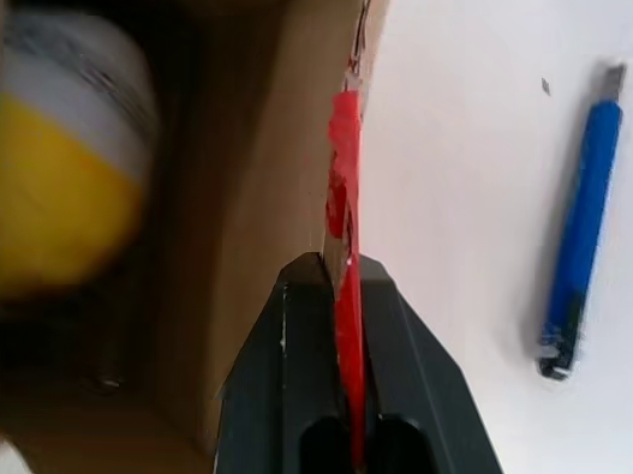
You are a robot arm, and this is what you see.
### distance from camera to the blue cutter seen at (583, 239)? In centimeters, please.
21.4

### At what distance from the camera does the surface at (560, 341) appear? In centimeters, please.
20.9

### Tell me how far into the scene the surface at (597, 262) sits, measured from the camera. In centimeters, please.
21.7

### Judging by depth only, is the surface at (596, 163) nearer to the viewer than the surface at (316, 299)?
No

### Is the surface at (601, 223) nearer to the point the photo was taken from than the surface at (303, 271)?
No

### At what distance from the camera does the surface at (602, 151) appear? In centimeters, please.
21.8

